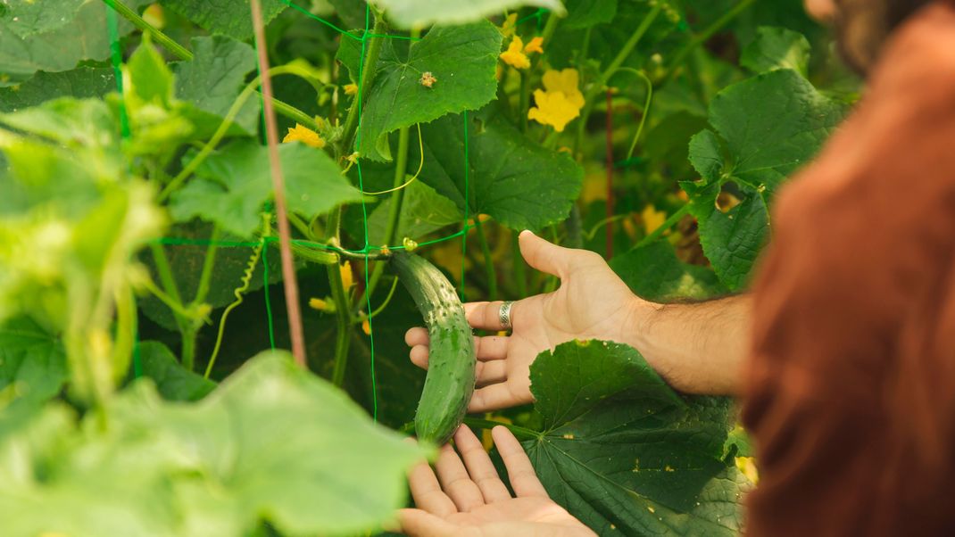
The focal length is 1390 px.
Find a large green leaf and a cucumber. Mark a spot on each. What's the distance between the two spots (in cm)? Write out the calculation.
Large green leaf: at (753, 162), depth ≈ 122.3 cm
Cucumber: at (441, 352), depth ≈ 112.7 cm
Offset in the image plane ≈ 31.7 cm
Depth offset = 122.3 - 112.7 = 9.6 cm
Total distance = √(offset in the image plane² + depth offset²) = √(31.7² + 9.6²) = 33.1 cm
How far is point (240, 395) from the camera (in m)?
0.801
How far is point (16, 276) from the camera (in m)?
0.757
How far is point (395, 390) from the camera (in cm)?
131.4
